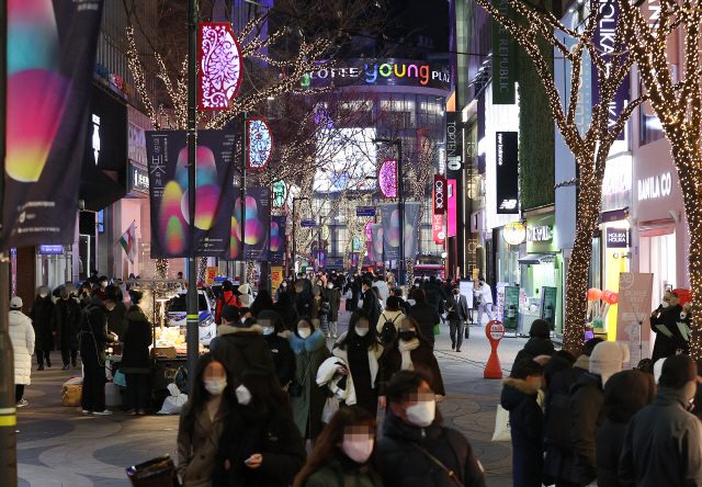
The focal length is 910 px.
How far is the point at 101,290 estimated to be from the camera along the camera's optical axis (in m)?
21.0

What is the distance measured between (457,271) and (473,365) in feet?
125

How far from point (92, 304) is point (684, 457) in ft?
35.0

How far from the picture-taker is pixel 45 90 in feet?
14.9

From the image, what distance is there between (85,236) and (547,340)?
25.4m

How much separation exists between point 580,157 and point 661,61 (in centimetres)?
485

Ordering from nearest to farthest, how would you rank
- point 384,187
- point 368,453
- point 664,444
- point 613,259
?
point 368,453 → point 664,444 → point 613,259 → point 384,187

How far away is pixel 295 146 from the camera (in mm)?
39625

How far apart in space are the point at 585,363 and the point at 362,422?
3.98 metres

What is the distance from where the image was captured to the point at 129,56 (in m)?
21.3

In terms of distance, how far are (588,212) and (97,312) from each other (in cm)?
859

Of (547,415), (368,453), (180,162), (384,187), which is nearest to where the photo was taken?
(368,453)

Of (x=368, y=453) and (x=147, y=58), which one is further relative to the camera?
(x=147, y=58)

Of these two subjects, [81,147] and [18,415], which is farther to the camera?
[18,415]

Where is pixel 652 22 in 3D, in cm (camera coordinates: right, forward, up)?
(631, 1905, 463)

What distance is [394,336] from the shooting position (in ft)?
37.6

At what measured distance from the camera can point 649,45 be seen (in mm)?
11195

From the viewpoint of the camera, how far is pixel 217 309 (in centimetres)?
2133

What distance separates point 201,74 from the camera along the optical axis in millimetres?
18031

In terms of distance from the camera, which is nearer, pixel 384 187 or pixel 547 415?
pixel 547 415

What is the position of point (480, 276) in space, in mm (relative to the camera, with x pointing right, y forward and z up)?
(6935, 48500, -1785)

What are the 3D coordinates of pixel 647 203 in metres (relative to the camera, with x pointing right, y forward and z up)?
(6.90, 21.14, 0.93)

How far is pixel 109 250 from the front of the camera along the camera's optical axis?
34.6m
